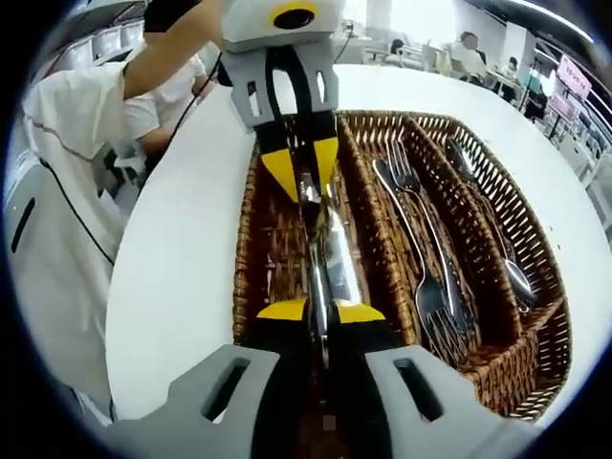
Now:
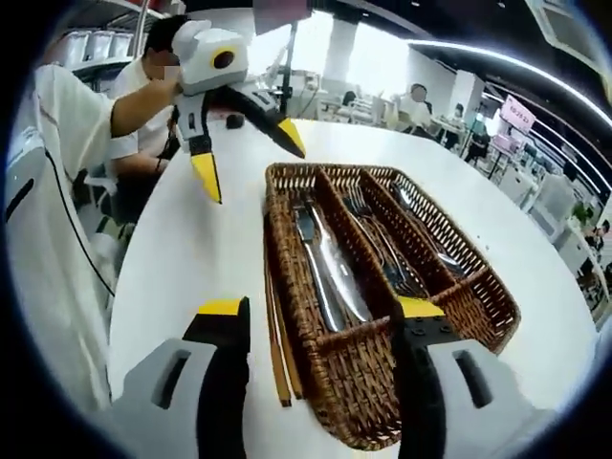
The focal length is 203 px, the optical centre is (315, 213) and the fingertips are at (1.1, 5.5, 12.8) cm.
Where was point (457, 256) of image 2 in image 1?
[529, 269]
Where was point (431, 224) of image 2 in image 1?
[502, 208]
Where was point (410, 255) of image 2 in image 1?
[468, 264]
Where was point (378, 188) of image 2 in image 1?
[429, 147]
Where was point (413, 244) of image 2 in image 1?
[475, 245]
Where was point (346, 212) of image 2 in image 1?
[372, 187]
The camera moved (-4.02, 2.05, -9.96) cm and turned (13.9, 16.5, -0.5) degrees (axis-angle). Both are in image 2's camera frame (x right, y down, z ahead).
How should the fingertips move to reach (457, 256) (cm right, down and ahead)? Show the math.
Same point in image 1: (529, 269)
Lens distortion: too large to triangulate
Depth by eye ~ 24.4 cm
Right of the camera ~ 21.1 cm
Down from the camera ~ 6.4 cm
Offset = (right, down, depth) - fingertips = (21.1, 6.4, 24.4) - (1.1, 5.5, 12.8) = (20.0, 0.9, 11.6) cm
Between the fingers? no
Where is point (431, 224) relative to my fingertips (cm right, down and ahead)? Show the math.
Same point in image 1: (502, 208)
Lens distortion: too large to triangulate
Depth by eye ~ 30.0 cm
Right of the camera ~ 19.4 cm
Down from the camera ~ 1.7 cm
Offset = (right, down, depth) - fingertips = (19.4, 1.7, 30.0) - (1.1, 5.5, 12.8) = (18.3, -3.8, 17.2) cm
Between the fingers? no
